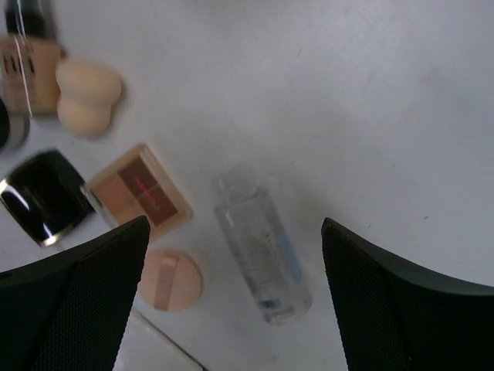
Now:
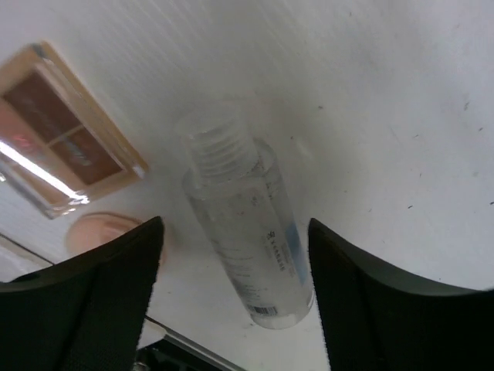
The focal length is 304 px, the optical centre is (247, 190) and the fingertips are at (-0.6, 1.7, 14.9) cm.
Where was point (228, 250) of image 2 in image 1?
[242, 249]
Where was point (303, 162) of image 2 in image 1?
[289, 200]
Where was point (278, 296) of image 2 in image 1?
[279, 289]
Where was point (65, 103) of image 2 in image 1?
[151, 173]
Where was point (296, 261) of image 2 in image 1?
[289, 260]
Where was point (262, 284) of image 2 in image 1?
[267, 276]
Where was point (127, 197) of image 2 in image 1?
[179, 235]
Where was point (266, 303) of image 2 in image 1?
[272, 295]
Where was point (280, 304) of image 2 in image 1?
[282, 297]
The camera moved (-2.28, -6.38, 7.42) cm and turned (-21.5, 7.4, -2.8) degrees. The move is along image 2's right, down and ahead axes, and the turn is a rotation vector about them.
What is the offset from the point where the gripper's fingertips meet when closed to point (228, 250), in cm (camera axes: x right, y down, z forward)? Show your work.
Same point in image 1: (242, 249)
Lens distortion: small
Without the rotation = (242, 249) rotated by (21.5, -7.4, 2.8) degrees = (202, 132)
Shift in y = 132 - 250 = -118 px
Pixels from centre = 132 - 190 = -58 px
Depth = (focal length × move down - pixels from centre × move ahead) / shift = (304 × (-6.38) - (-58) × 7.42) / (-118) = (-1939.52 - (-430.36)) / (-118) = -1509.16 / (-118) = 12.8 cm
Right of the camera = (x - centre x) × depth / focal length = (228 - 247) × 12.8 / 304 = -0.8 cm
Down from the camera = (y - centre y) × depth / focal length = (250 - 190) × 12.8 / 304 = 2.5 cm
Offset = (right, down, depth) - fingertips = (-0.8, 2.5, 12.8) - (-0.6, 1.7, 14.9) = (-0.2, 0.8, -2.1) cm
Between the fingers? maybe
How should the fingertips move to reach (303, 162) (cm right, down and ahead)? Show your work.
Same point in image 1: (289, 200)
Lens distortion: small
Without the rotation = (289, 200) rotated by (21.5, -7.4, 2.8) degrees = (253, 83)
Shift in y = 83 - 162 = -79 px
Pixels from centre = 83 - 190 = -107 px
Depth = (focal length × move down - pixels from centre × move ahead) / shift = (304 × (-6.38) - (-107) × 7.42) / (-79) = (-1939.52 - (-793.94)) / (-79) = -1145.58 / (-79) = 14.5 cm
Right of the camera = (x - centre x) × depth / focal length = (303 - 247) × 14.5 / 304 = 2.7 cm
Down from the camera = (y - centre y) × depth / focal length = (162 - 190) × 14.5 / 304 = -1.3 cm
Offset = (right, down, depth) - fingertips = (2.7, -1.3, 14.5) - (-0.6, 1.7, 14.9) = (3.3, -3.0, -0.4) cm
Between the fingers? no
